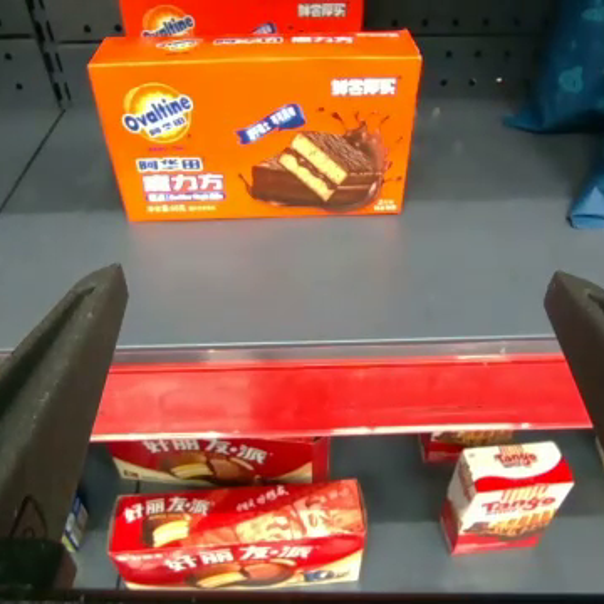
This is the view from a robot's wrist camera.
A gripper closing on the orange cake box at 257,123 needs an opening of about 10.1 centimeters.
